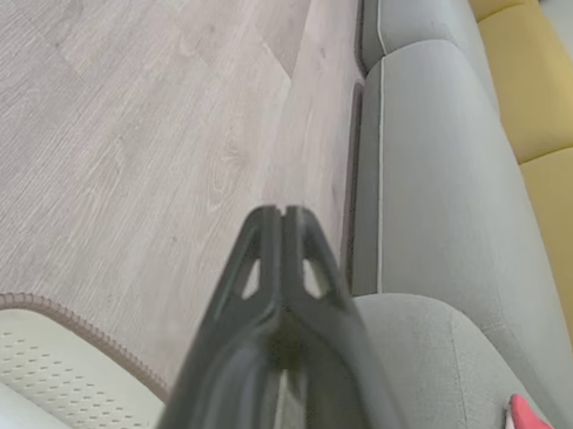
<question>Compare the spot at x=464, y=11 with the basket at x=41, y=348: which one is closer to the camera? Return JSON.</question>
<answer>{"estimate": "basket at x=41, y=348"}</answer>
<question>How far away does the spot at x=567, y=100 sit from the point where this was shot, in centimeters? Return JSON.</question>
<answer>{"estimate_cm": 210.8}</answer>
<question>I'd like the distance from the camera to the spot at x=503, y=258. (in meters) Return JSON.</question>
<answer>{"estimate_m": 1.106}</answer>
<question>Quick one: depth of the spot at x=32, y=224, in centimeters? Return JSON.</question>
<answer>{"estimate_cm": 64.2}</answer>
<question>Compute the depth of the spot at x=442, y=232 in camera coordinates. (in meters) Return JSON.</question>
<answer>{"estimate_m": 1.156}</answer>
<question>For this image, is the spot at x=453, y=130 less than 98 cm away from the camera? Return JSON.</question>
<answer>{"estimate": false}</answer>
